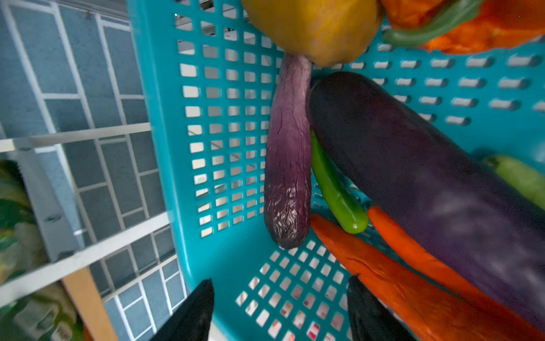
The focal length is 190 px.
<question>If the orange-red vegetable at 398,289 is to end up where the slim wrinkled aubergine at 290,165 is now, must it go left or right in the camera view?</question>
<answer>left</answer>
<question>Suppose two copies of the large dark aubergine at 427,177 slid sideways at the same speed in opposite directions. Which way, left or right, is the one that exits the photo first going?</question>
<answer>right</answer>
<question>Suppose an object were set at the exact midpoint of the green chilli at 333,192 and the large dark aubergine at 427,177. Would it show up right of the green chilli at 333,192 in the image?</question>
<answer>yes</answer>
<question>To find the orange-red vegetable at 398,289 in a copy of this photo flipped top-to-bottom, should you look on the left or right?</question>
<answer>right</answer>
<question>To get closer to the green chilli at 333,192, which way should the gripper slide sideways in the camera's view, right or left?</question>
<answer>right</answer>
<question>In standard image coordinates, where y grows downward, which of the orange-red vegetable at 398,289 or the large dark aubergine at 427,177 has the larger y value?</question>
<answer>the orange-red vegetable</answer>
